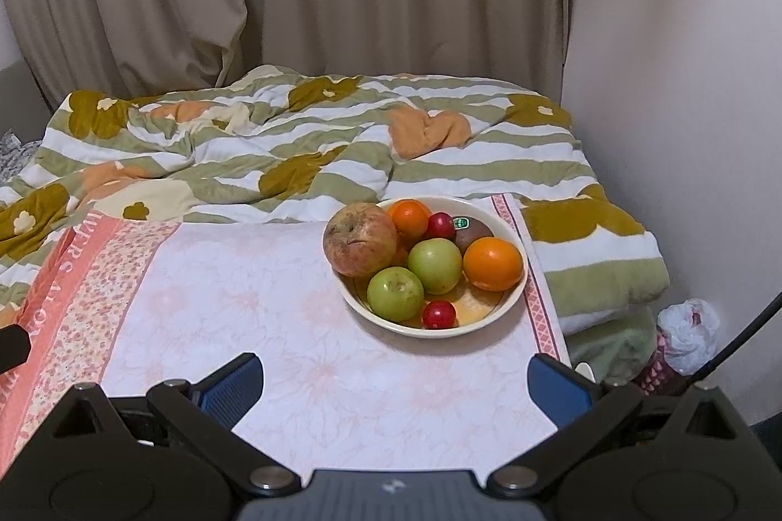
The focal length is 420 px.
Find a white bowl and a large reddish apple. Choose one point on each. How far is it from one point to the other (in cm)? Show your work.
White bowl: pixel (509, 302), depth ≈ 37.3 cm
Large reddish apple: pixel (360, 234), depth ≈ 37.1 cm
Difference across the image ≈ 15.0 cm
Depth difference = 37.3 - 37.1 = 0.2 cm
Distance = √(difference across the image² + depth difference²) = √(15.0² + 0.2²) = 15.0 cm
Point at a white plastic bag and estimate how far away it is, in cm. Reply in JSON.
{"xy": [688, 324], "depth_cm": 67.3}
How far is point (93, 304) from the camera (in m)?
0.426
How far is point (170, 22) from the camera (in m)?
1.145
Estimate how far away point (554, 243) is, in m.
0.629
